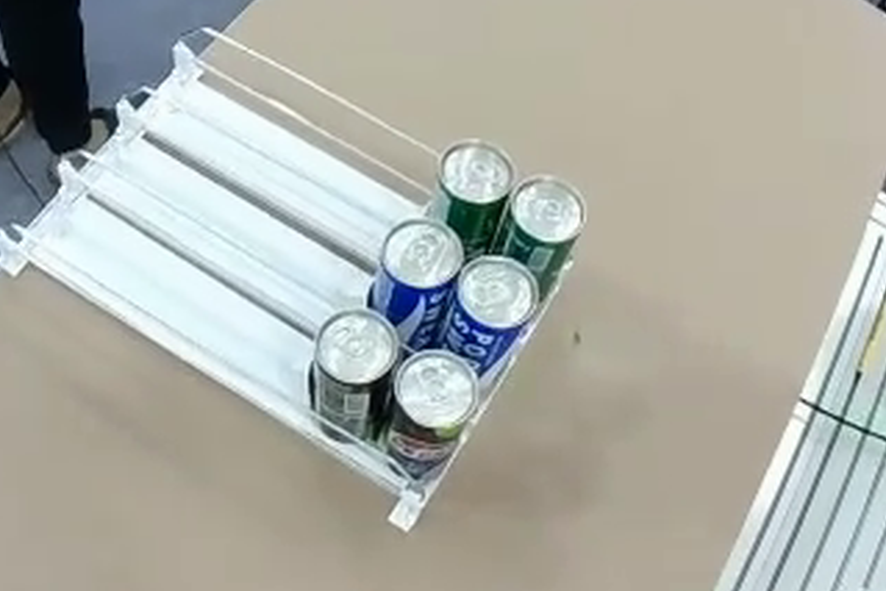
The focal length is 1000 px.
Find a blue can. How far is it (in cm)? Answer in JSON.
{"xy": [423, 253], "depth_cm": 62.9}
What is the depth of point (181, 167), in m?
0.80
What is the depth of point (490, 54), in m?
0.89
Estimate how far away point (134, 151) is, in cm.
79.5
